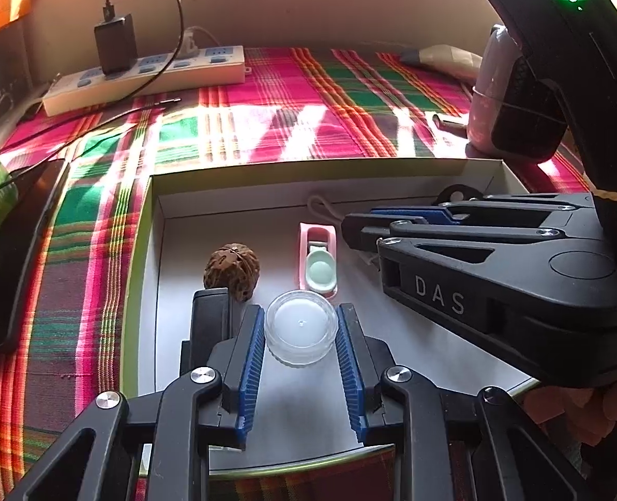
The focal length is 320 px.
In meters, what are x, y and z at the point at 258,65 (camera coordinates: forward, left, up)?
(0.352, 0.062, 0.233)

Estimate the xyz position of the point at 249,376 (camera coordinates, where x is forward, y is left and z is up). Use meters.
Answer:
(0.084, 0.016, -0.036)

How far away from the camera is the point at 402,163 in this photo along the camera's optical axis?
18.5 centimetres

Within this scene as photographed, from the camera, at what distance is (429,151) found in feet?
0.85

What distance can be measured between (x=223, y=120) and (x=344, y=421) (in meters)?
0.24

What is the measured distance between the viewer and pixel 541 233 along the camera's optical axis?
0.240ft

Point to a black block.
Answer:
[208,310]

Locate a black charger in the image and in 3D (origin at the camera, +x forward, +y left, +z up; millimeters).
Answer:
(116, 45), at (250, 212, 224)

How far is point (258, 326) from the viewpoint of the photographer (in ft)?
0.35

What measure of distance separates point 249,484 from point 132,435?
6.8 centimetres

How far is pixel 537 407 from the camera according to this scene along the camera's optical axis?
4.20 inches

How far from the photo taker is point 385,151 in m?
0.25

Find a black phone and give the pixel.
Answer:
(10, 254)

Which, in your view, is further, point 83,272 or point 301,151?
point 301,151

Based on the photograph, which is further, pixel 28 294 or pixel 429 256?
pixel 28 294

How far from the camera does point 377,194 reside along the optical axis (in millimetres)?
201

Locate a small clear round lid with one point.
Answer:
[300, 332]

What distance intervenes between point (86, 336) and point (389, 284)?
0.15m

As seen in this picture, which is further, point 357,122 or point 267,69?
point 267,69

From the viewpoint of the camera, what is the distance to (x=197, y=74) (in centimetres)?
28.9

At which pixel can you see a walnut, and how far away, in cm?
(231,270), 13.2 cm

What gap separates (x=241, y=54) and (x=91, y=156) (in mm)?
204
